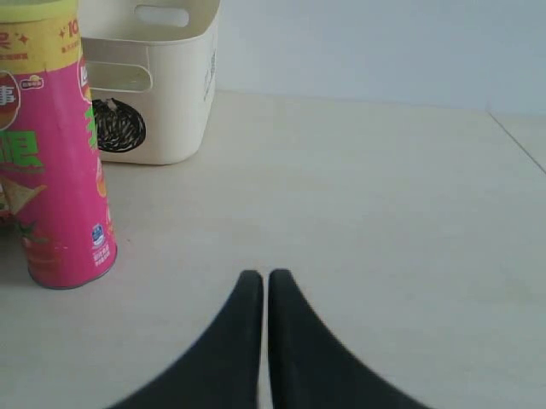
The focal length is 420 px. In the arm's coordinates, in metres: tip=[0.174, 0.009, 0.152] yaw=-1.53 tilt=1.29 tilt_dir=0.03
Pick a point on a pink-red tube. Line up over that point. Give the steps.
Pink-red tube: pixel (51, 170)
Going straight down, the gripper lands: below the picture
Error right in the picture: about -0.134 m
Error up in the picture: about 0.143 m
Picture right, in the arm's axes = (cos(yaw), sin(yaw)) = (cos(-1.53), sin(-1.53)) = (0.041, -0.999)
Picture up, in the arm's axes = (-sin(yaw), cos(yaw)) = (0.999, 0.041)
Move = error right * picture right + error up * picture up = -0.134 * (0.041, -0.999) + 0.143 * (0.999, 0.041) = (0.137, 0.140) m
Target = tip + move = (0.174, 0.009) + (0.137, 0.140) = (0.311, 0.149) m
Length of the move = sqrt(0.137^2 + 0.140^2) = 0.196 m
Already lined up (within 0.02 m)? 0.196 >= 0.02, so no
